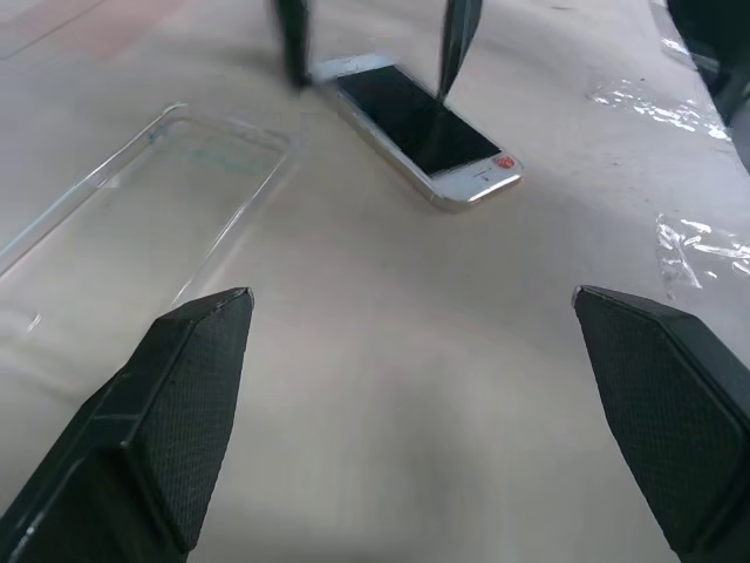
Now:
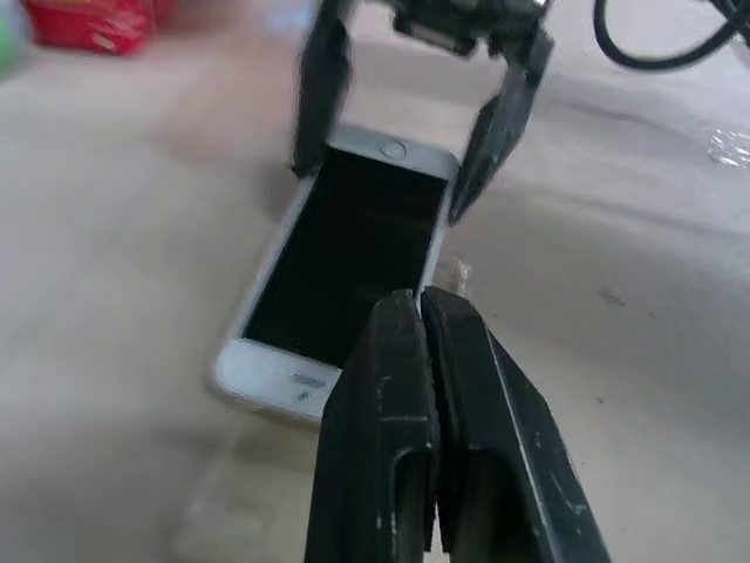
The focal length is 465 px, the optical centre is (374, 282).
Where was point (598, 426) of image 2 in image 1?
[369, 284]
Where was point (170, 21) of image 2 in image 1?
out of view
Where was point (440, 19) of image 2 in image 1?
out of view
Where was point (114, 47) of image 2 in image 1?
out of view
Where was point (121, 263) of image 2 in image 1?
out of view
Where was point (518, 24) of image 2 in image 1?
out of view
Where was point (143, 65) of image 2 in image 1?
out of view
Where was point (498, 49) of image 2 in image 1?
out of view
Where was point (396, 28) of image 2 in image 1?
out of view
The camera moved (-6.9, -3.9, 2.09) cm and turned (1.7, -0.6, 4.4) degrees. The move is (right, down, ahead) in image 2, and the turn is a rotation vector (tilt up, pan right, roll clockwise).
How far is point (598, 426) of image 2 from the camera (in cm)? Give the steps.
Same point in image 1: (369, 284)
Lens distortion: small
With the camera's turn undone = (369, 284) rotated by (-1.7, 0.6, -4.4) degrees = (375, 298)
Shift in x = 375 - 598 = -223 px
Pixels from centre = 375 - 374 = 1 px
Depth = (focal length · move right - pixels from centre · move ahead) / shift = (465 · (-6.9) - 1 · 2.09) / (-223) = (-3208.5 - 2.09) / (-223) = -3210.59 / (-223) = 14.4 cm
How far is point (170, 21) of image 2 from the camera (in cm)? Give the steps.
Same point in image 1: out of view, so can't triangulate
Estimated depth ≈ 28.5 cm
